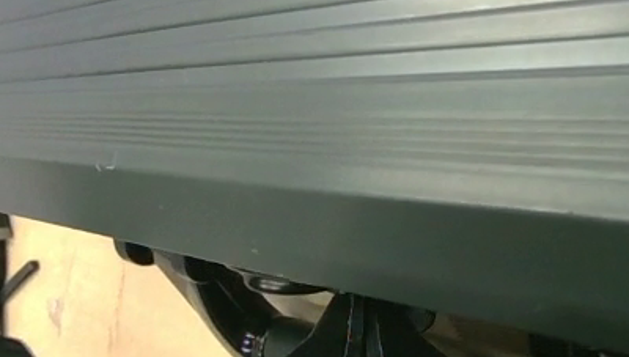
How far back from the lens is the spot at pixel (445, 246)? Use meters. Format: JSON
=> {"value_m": 0.061}
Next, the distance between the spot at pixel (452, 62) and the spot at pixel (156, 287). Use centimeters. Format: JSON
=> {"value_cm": 21.8}
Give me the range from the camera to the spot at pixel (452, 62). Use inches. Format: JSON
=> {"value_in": 2.4}
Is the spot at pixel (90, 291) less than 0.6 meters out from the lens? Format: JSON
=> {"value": true}
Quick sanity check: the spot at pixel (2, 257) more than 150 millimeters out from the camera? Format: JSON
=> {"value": true}
